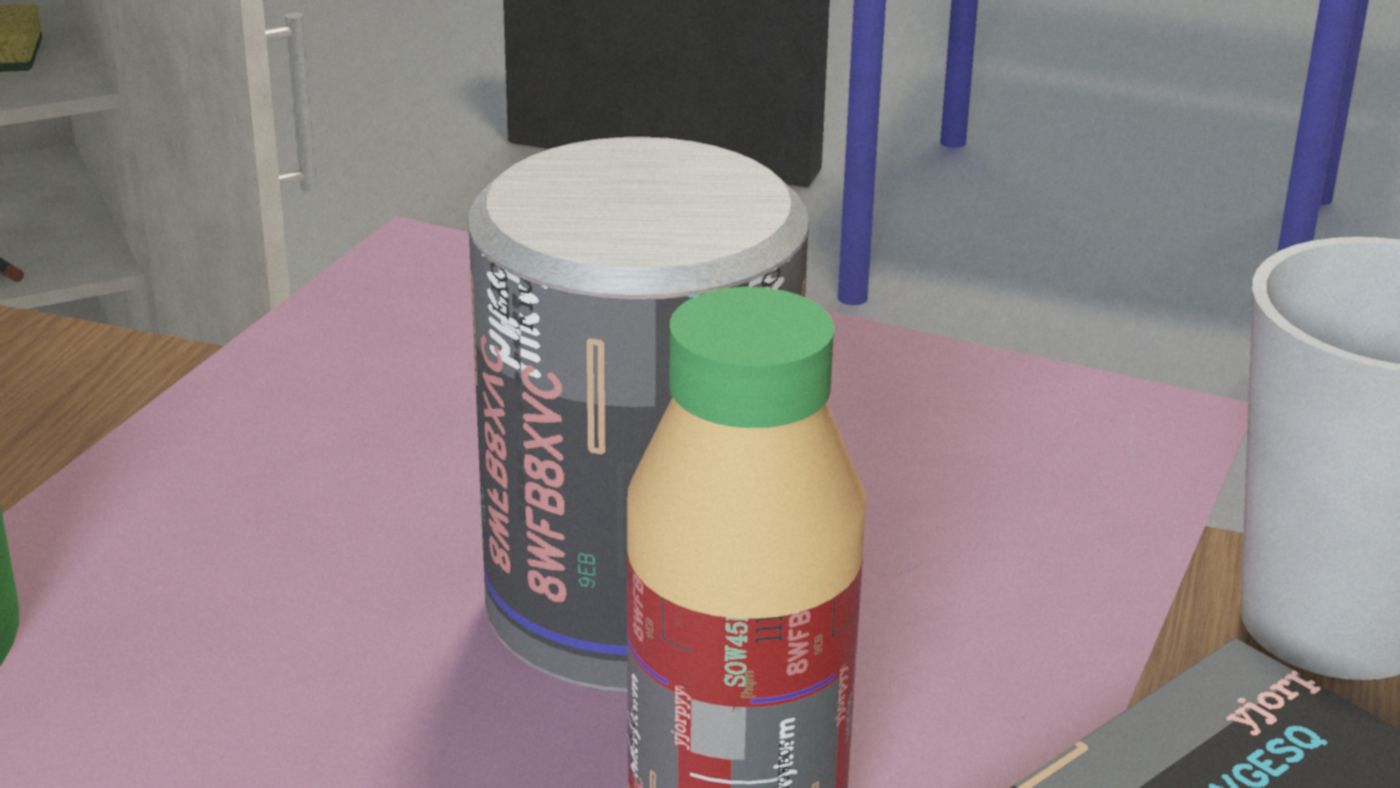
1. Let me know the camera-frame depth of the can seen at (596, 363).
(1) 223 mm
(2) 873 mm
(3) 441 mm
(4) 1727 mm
3
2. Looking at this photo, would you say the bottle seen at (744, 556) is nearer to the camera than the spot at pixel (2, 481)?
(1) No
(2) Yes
2
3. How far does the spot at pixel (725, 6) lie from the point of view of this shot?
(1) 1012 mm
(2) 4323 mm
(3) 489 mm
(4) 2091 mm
4
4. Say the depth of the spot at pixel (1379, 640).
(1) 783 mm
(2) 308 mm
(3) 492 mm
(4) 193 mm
3
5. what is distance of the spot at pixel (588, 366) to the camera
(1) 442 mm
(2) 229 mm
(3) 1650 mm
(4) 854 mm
1
